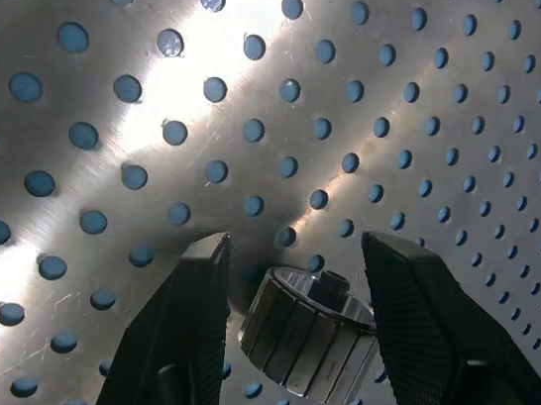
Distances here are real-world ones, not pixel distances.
Prompt: So how far is the spot at pixel x=121, y=125 from the spot at pixel x=354, y=157?
Response: around 7.5 cm

Prompt: The spot at pixel x=142, y=287 to the spot at pixel x=271, y=266, how far?
Response: around 4.1 cm

Prompt: am i right that the spot at pixel x=181, y=207 is further from camera than the spot at pixel x=354, y=157
Response: nope

Prompt: Okay, how far behind the spot at pixel x=225, y=313 does the spot at pixel x=271, y=266 sit?
Response: around 4.1 cm

Prompt: What depth does the camera see the spot at pixel x=142, y=287 at?
Response: around 11.3 cm

Prompt: Of the spot at pixel x=480, y=18 and the spot at pixel x=121, y=125, which is a longer way from the camera?
Response: the spot at pixel x=480, y=18

Prompt: Estimate, in the real 3D scene, the distance from the spot at pixel x=225, y=313 to the spot at pixel x=181, y=207.
Response: around 3.8 cm

